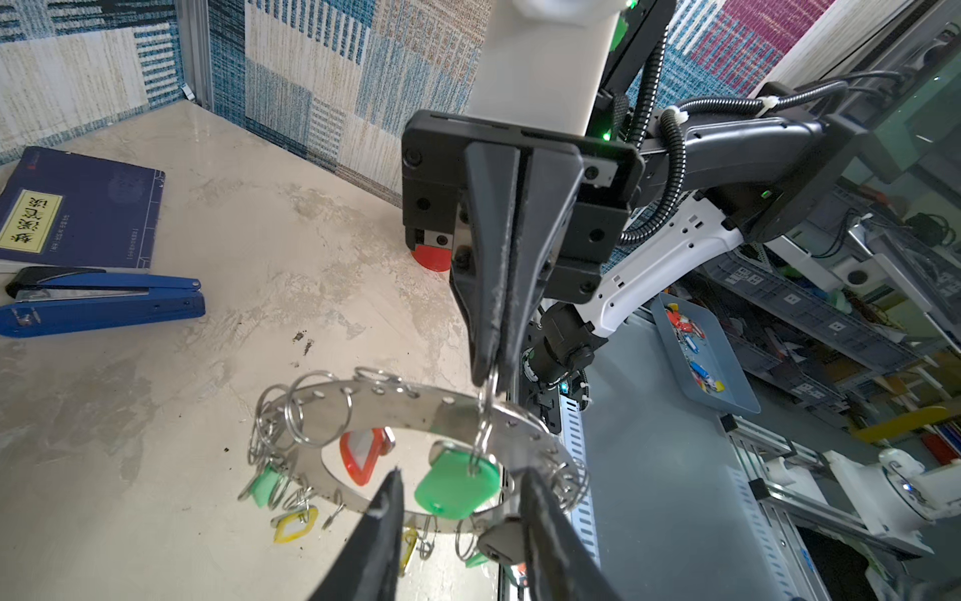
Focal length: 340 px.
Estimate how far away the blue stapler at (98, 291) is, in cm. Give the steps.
Real span: about 6.0 cm
Edges: (96, 269), (103, 328)
Apparent span = sqrt((103 - 96)^2 + (328 - 269)^2) = 59 px
Depth = focal length * real span / apparent span = 340 * 6.0 / 59 = 34.6 cm
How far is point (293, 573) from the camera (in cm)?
29.9
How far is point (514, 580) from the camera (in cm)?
36.3
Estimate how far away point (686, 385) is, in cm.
72.2
